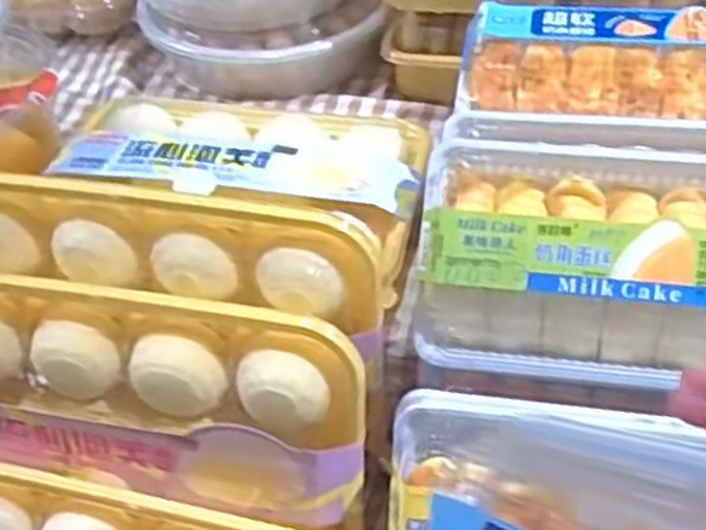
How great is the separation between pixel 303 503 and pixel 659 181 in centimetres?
27.2

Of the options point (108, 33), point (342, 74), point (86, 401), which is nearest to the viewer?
point (86, 401)

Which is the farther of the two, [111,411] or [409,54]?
[409,54]

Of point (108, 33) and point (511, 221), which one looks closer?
point (511, 221)

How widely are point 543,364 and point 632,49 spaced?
0.753ft

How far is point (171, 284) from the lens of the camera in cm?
49.1

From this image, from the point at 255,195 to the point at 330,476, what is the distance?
0.221 meters

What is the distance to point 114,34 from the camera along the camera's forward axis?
2.817 ft

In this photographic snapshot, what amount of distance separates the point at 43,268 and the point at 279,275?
0.503 ft

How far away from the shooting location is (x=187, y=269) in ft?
1.581

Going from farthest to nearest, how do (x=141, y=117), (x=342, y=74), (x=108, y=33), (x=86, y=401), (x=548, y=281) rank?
(x=108, y=33), (x=342, y=74), (x=141, y=117), (x=86, y=401), (x=548, y=281)

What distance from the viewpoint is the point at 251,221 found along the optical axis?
19.14 inches

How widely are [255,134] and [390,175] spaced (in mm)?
137

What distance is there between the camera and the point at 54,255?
50.5 cm

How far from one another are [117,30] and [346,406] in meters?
0.543

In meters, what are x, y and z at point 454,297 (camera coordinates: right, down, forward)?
(0.056, 0.018, 0.474)

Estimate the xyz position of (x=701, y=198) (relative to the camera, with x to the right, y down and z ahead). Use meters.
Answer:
(0.194, -0.037, 0.477)

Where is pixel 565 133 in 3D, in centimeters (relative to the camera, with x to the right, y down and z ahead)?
(13.1, -8.1, 53.1)

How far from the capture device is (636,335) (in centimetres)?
46.5

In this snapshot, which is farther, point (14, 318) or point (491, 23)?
point (491, 23)

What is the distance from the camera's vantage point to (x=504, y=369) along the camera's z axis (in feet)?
1.595

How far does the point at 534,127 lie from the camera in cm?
53.7

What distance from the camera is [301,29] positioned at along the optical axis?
2.483ft
